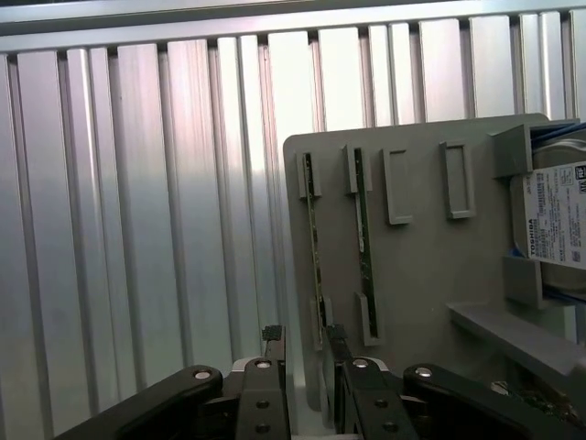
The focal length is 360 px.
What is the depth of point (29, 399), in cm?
29.0
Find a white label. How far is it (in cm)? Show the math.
Pixel: (554, 190)
Endpoints: (554, 167), (554, 263)
Span in pixels = 263 - 167 = 96 px
True span: about 6.1 cm
Distance = focal length * true span / span in pixels = 360 * 6.1 / 96 = 22.9 cm
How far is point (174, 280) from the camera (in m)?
0.287
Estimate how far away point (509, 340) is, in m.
0.205
